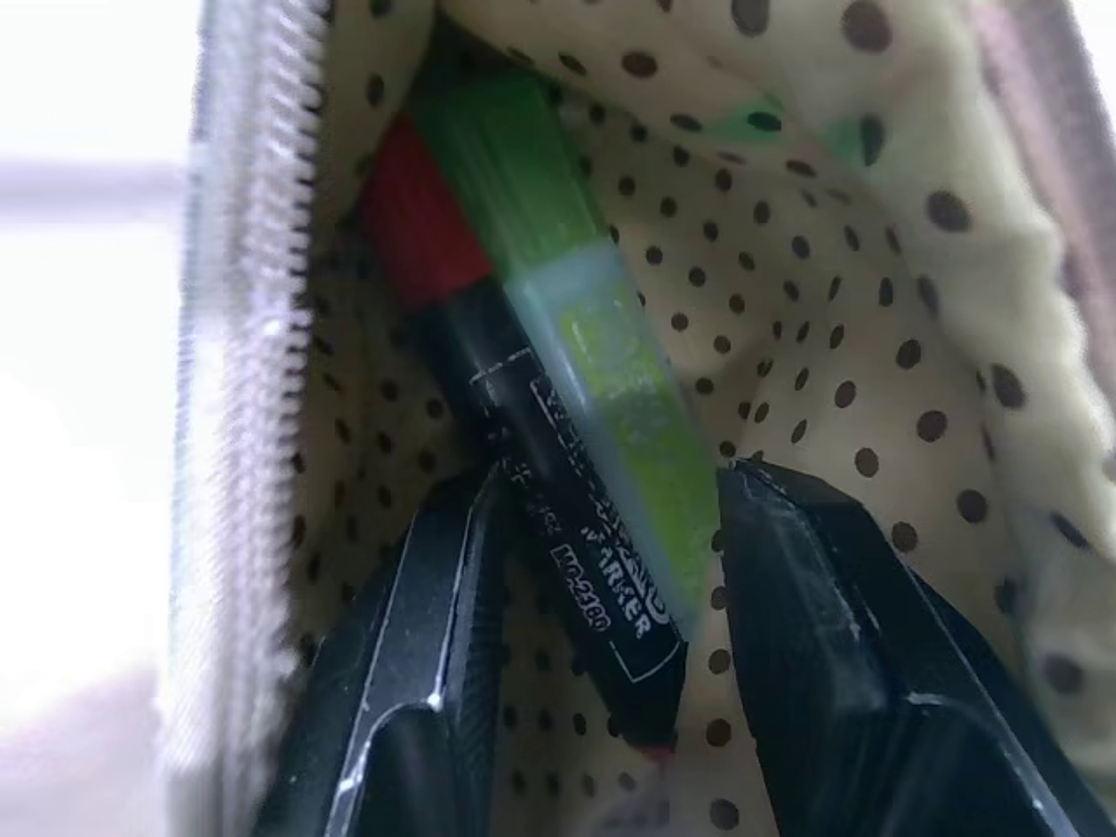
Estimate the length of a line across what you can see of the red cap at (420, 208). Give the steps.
True size: about 1.5 cm
Opposite edges: (368, 237), (450, 192)
Size in pixels = sqrt((450 - 368)^2 + (237 - 192)^2) = 94 px
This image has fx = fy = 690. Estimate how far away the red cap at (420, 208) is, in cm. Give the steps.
Depth = focal length * true size / size in pixels = 690 * 1.5 / 94 = 11.0 cm
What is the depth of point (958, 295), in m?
0.062
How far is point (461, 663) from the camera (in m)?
0.061
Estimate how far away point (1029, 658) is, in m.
0.065
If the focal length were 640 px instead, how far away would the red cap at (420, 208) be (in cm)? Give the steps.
Depth = focal length * true size / size in pixels = 640 * 1.5 / 94 = 10.2 cm
